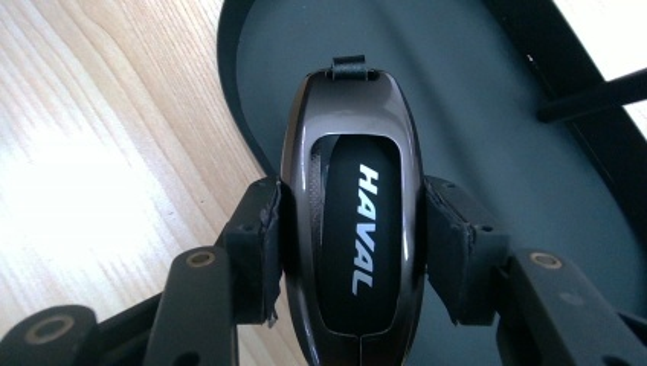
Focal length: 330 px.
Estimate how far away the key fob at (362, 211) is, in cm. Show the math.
Physical size ≈ 3.3 cm
Edge pixels: (288, 213), (421, 211)
Size in the image = √((421 - 288)² + (213 - 211)²) = 133 px
Depth = focal length × physical size / size in the image = 330 × 3.3 / 133 = 8.2 cm
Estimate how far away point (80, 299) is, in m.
0.18
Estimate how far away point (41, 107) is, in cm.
18.3
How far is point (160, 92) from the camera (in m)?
0.18
